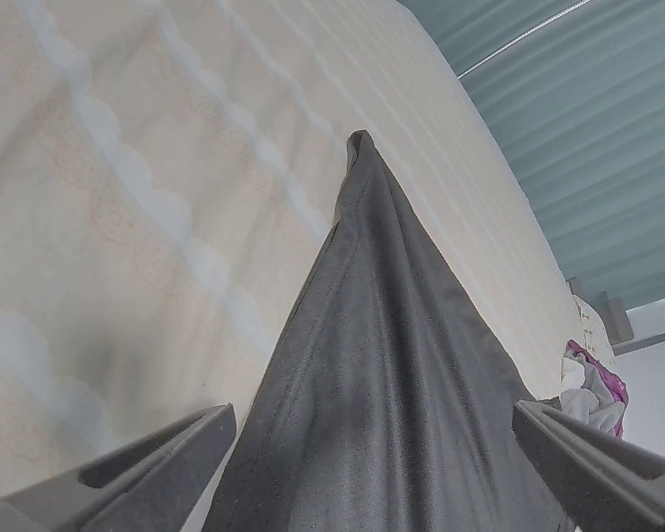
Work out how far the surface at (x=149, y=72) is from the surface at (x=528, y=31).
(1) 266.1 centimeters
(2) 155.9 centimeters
2
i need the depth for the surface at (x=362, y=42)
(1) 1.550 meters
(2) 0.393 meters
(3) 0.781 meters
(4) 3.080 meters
2
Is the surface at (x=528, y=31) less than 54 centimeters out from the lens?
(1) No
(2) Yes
1
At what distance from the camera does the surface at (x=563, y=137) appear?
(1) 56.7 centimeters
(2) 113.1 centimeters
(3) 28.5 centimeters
2
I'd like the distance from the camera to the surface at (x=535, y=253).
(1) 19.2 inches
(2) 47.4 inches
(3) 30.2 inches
3
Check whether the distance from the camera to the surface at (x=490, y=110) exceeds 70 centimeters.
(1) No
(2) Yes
2
